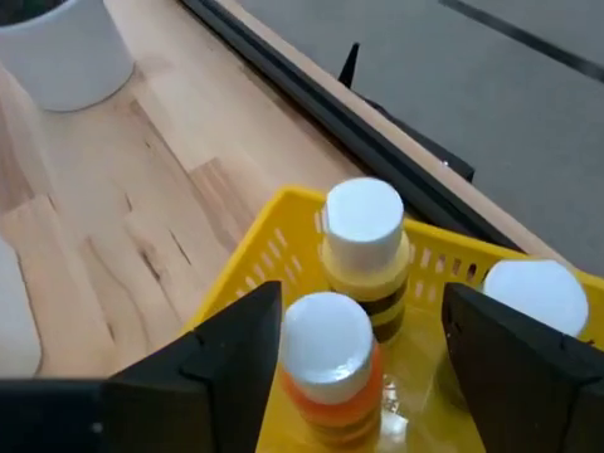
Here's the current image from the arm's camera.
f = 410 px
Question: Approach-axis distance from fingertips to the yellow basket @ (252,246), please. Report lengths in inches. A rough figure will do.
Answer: 3 inches

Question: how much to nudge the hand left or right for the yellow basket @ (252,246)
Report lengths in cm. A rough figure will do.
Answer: 4 centimetres left

